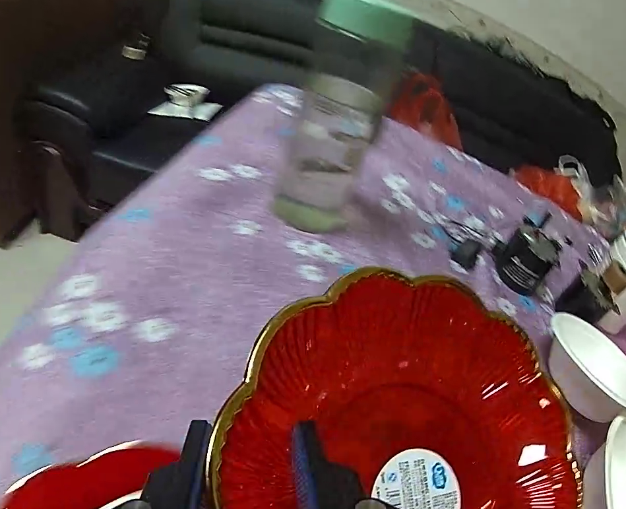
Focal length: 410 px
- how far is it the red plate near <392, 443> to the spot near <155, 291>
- That's roughly 189 millimeters.
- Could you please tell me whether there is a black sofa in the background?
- Yes, there is.
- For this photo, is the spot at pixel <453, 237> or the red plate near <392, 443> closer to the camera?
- Closer: the red plate near <392, 443>
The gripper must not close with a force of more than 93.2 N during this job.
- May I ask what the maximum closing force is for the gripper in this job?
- 93.2 N
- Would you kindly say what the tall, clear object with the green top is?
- A clear bottle
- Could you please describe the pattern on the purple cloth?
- It has a pattern of white and blue flowers.
